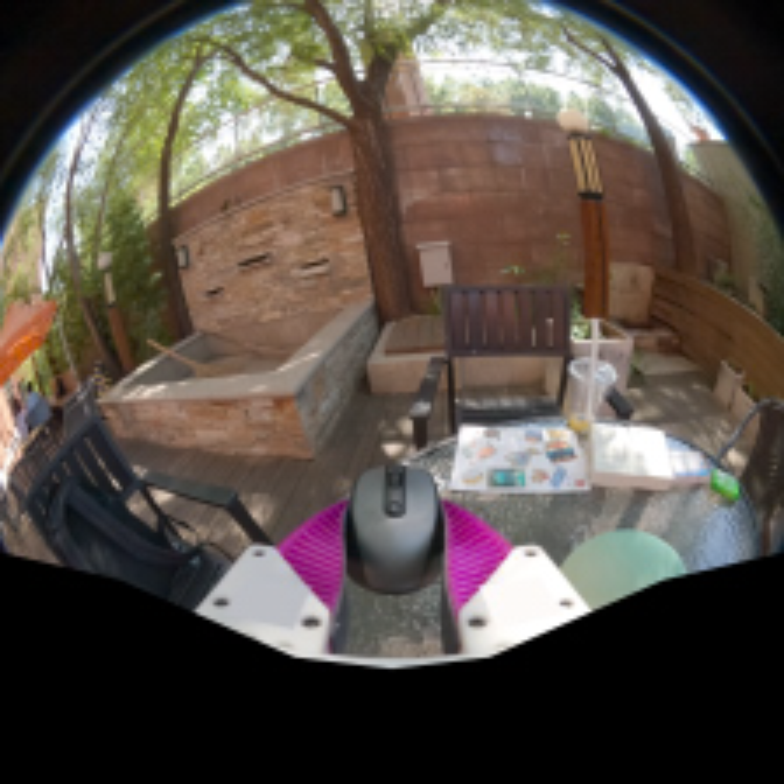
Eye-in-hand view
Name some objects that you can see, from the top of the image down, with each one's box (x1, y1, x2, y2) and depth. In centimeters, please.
- wooden lamp post: [556, 108, 609, 416]; 153.6 cm
- dark wooden chair: [410, 287, 570, 448]; 105.8 cm
- clear plastic cup: [567, 357, 616, 434]; 45.5 cm
- sticker sheet: [452, 424, 592, 494]; 43.4 cm
- white book: [588, 424, 672, 490]; 35.4 cm

